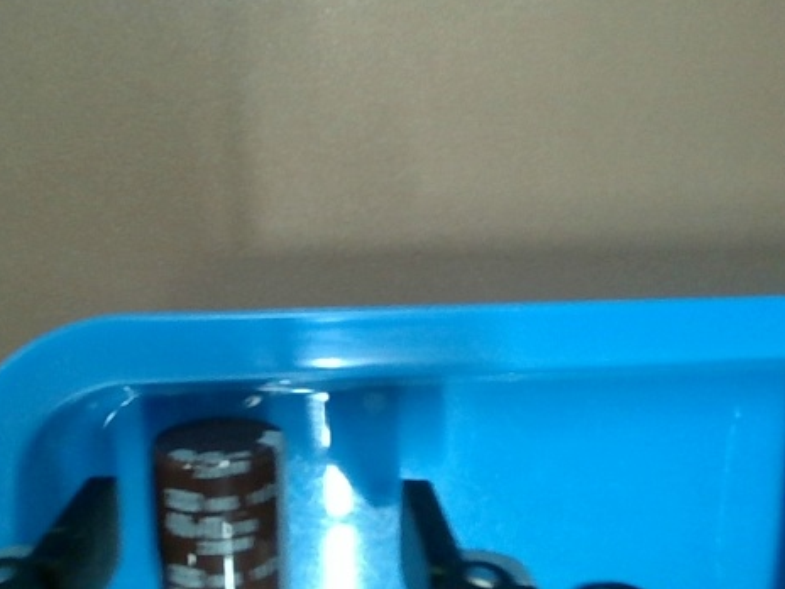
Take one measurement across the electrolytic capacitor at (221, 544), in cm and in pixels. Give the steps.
True size ≈ 2.5 cm
Endpoints: (159, 546), (282, 543)
Size in pixels = √((282 - 159)² + (546 - 543)²) = 123 px
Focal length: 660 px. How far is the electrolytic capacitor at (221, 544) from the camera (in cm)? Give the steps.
Depth = focal length · true size / size in pixels = 660 · 2.5 / 123 = 13.4 cm
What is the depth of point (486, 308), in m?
0.13
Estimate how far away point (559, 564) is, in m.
0.17
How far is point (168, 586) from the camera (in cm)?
13.4
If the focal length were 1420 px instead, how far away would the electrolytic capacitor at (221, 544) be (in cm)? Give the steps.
Depth = focal length · true size / size in pixels = 1420 · 2.5 / 123 = 28.9 cm
